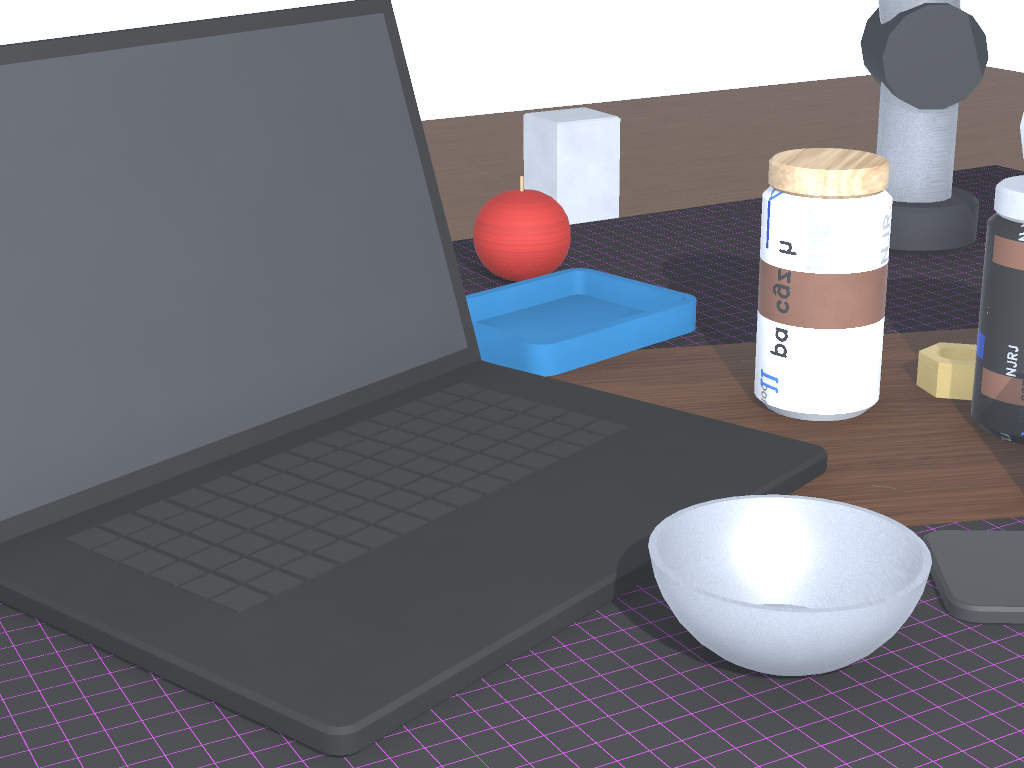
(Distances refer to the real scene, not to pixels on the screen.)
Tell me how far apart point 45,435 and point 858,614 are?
0.366 meters

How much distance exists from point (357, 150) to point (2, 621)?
0.336 meters

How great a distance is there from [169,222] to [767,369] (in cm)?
32.2

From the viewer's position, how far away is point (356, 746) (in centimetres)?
57.4

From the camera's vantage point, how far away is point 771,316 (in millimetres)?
879

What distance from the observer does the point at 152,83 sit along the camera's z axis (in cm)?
80.0

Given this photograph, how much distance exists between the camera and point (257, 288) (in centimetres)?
83.6

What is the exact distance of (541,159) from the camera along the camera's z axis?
311.0 cm

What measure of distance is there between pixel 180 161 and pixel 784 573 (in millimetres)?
353

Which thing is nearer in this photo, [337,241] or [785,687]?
[785,687]

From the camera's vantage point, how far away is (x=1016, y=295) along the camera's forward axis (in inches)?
32.56

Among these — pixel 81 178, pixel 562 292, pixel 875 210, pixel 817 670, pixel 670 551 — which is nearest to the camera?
pixel 817 670

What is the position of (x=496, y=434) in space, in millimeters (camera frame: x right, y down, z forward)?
(-8, 25, 835)

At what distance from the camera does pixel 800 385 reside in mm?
877

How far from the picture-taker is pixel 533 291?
3.554 ft

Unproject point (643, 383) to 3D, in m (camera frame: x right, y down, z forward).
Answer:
(0.075, 0.000, 0.947)

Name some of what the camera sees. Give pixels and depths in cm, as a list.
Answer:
- nut [947,370]: 91.4 cm
- bowl [788,573]: 68.1 cm

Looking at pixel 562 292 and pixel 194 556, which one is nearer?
pixel 194 556
